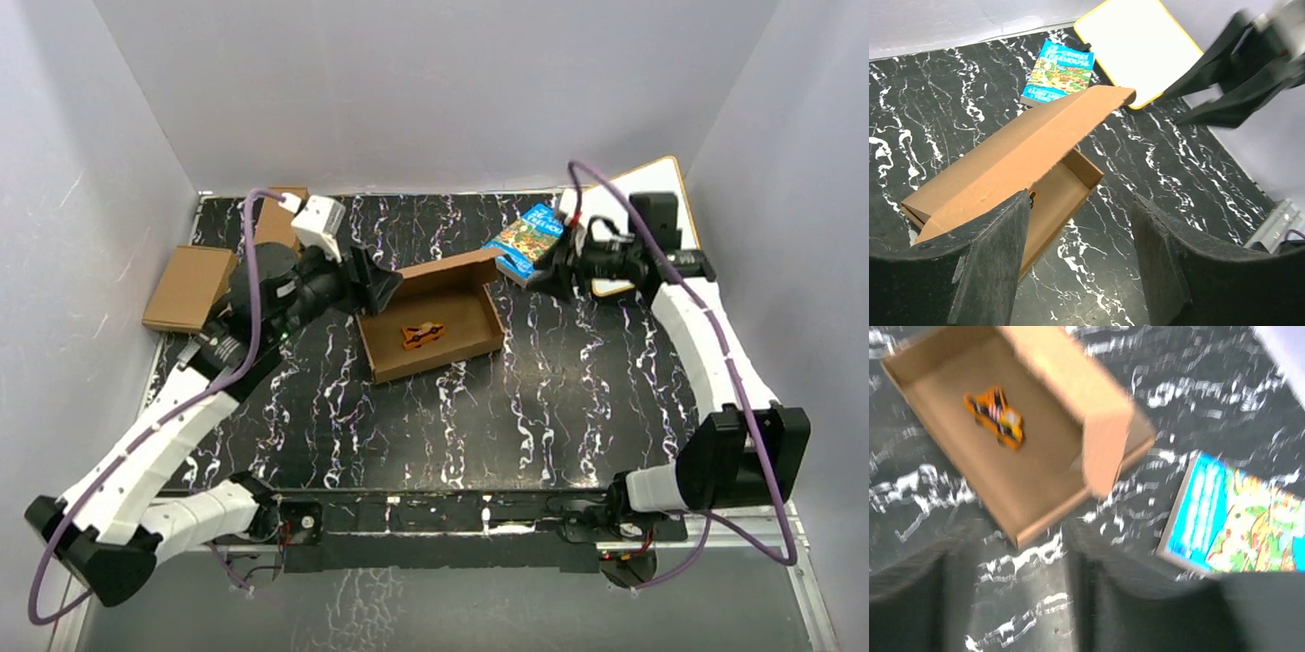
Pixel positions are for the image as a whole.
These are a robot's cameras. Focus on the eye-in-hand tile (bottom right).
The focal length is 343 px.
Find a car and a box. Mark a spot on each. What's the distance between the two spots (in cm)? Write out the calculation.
Car: at (996, 419), depth ≈ 40.5 cm
Box: at (1022, 449), depth ≈ 41.5 cm
Difference in the image plane ≈ 4.6 cm
Depth difference = 41.5 - 40.5 = 1.0 cm
Total distance = √(difference in the image plane² + depth difference²) = √(4.6² + 1.0²) = 4.7 cm
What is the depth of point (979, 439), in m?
0.417
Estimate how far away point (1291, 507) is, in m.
0.386
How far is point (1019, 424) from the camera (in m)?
0.409
